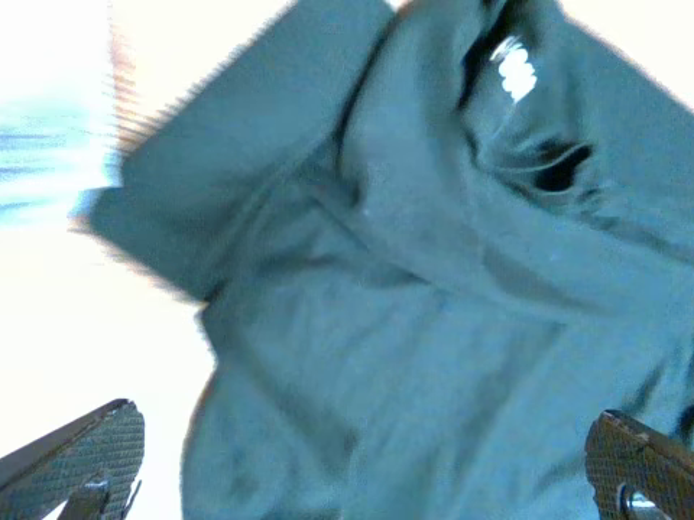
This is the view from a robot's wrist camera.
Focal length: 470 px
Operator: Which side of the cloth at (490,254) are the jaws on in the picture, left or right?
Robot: Left
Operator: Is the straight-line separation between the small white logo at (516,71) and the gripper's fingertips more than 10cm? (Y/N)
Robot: Y
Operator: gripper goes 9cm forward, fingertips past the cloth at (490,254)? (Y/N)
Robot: N
